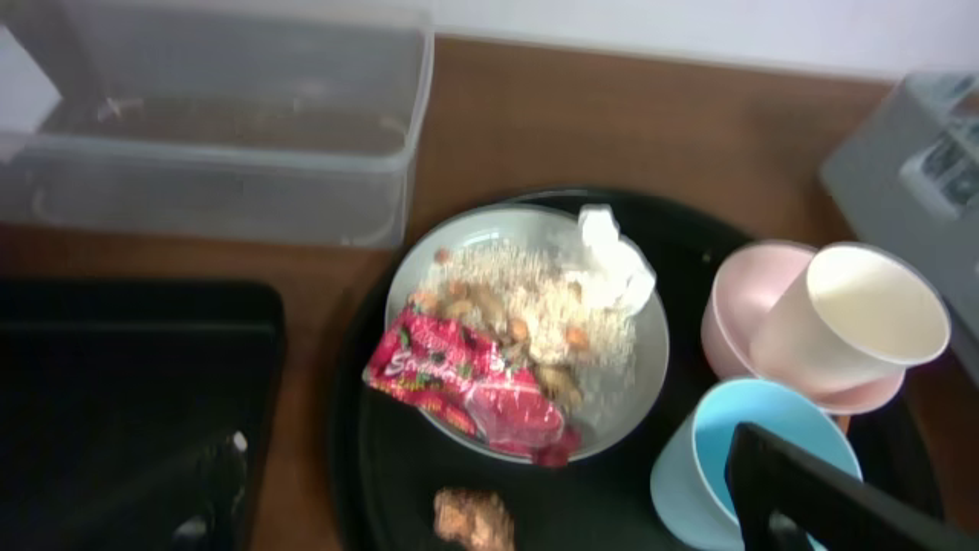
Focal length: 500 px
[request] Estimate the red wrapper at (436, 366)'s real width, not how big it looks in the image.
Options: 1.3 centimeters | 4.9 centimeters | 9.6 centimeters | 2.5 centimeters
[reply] 4.9 centimeters
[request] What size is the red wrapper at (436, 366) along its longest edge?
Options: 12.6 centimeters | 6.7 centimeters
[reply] 12.6 centimeters
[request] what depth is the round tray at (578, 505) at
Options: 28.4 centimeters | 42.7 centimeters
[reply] 28.4 centimeters
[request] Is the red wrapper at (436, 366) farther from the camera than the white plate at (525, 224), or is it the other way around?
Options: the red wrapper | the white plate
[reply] the white plate
